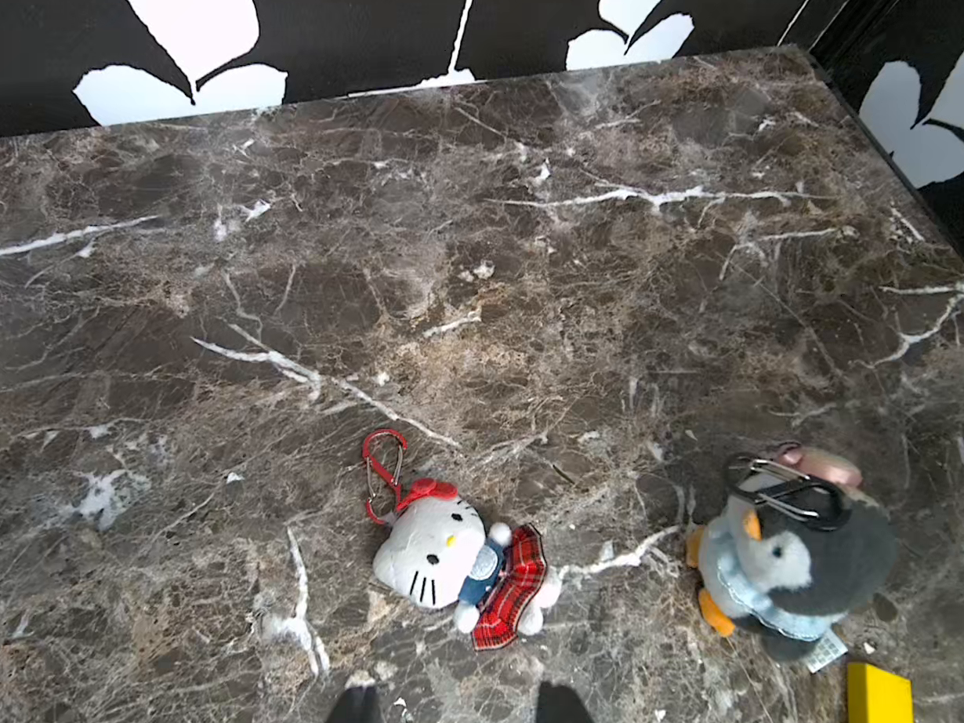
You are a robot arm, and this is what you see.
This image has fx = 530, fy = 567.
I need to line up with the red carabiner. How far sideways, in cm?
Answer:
From here, 4.9 cm left.
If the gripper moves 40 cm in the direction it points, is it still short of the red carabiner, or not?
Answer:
No
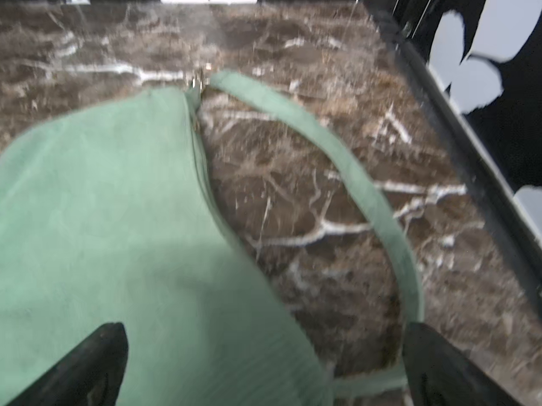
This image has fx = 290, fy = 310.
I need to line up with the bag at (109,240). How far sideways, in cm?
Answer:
From here, 9.7 cm left.
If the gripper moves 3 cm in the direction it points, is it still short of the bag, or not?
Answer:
Yes
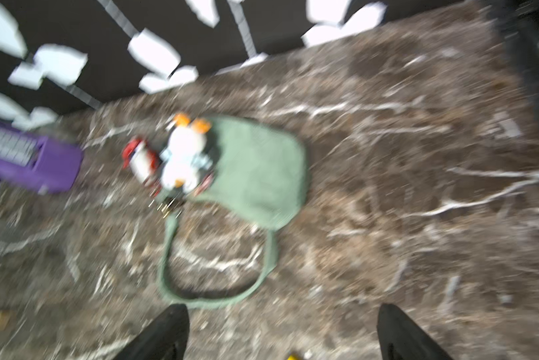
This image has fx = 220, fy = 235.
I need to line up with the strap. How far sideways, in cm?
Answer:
From here, 12.7 cm left.
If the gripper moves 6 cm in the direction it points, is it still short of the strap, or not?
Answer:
Yes
